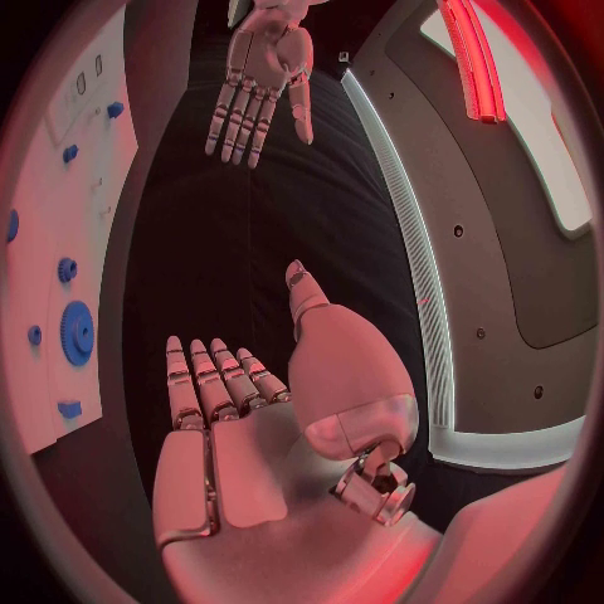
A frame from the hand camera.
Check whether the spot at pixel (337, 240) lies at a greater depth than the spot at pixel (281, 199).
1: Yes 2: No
1
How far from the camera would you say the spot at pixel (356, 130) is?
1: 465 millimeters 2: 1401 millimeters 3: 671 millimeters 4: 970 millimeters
2
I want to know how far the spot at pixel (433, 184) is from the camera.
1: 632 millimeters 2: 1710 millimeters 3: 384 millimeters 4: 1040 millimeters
4
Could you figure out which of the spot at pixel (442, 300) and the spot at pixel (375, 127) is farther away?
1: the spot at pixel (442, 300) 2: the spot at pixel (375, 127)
2
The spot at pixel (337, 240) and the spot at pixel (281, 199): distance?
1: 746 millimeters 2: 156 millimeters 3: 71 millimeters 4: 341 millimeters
4
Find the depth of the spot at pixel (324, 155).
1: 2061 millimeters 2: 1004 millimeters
2
